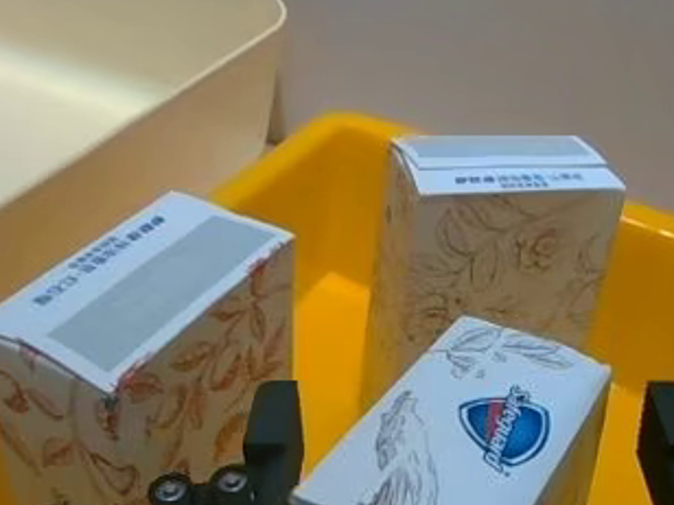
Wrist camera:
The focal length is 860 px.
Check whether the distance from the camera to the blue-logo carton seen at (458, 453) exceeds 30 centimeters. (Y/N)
N.

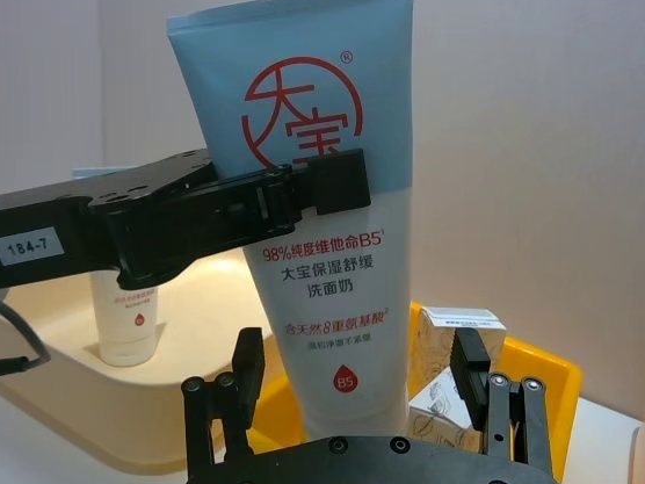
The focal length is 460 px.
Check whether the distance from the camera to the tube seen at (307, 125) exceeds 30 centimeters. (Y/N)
N.

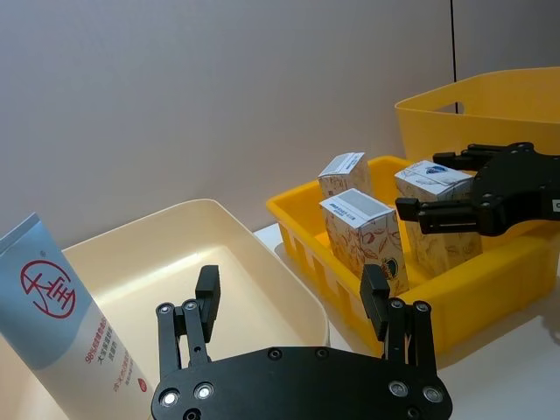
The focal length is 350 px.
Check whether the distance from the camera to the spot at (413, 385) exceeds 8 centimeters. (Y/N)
Y.

